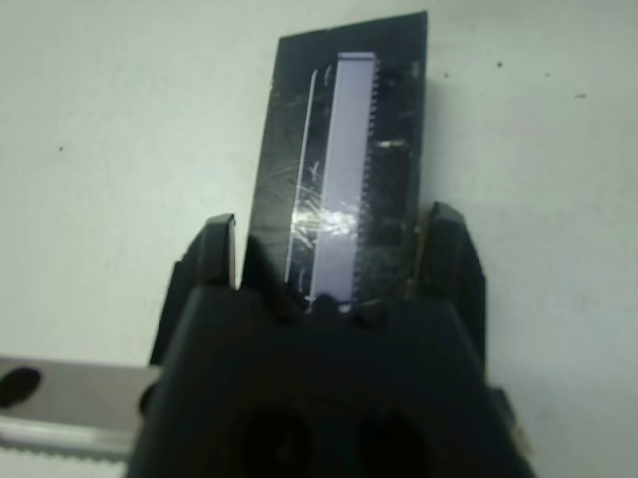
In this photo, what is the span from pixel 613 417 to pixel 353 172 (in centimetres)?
10.8

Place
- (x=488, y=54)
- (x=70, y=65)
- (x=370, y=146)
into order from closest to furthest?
(x=370, y=146) → (x=488, y=54) → (x=70, y=65)

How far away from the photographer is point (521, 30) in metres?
0.11

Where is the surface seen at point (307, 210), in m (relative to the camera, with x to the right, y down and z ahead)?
(0.002, -0.009, 0.092)

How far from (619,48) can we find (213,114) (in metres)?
0.17

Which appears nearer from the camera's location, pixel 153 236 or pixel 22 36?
pixel 153 236

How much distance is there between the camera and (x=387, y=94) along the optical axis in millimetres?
98

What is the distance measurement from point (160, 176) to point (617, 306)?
177 mm

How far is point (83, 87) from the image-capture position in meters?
0.15

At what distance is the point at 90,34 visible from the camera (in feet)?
0.53

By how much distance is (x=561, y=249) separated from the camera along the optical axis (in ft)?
0.32

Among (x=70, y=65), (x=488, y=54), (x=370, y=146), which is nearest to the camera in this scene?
(x=370, y=146)

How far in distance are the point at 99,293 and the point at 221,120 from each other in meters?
0.09

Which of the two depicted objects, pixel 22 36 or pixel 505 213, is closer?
pixel 505 213

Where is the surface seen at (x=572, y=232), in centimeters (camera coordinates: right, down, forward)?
(9.0, -0.3, 9.7)

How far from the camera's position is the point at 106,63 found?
0.15 metres

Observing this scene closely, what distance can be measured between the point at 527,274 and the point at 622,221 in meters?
0.04

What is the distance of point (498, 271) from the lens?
3.91 inches

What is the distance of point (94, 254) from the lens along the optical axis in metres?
0.13

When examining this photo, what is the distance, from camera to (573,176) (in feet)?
0.33

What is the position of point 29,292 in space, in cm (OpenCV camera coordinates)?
(-12.5, 2.4, 13.3)

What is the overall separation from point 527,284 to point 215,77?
15.4cm
